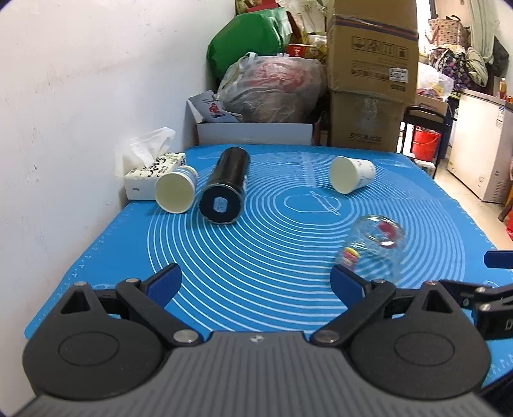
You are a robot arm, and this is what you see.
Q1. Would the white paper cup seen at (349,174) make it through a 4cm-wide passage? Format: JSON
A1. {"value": false}

